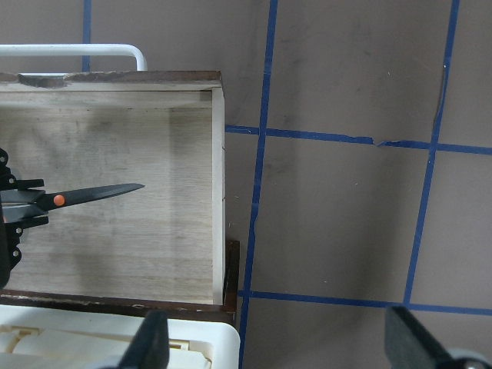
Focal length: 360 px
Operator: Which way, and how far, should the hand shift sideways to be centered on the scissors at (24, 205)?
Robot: left by 210 mm
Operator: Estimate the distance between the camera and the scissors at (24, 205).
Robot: 315 mm
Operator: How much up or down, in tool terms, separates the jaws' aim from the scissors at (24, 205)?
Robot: up by 25 mm
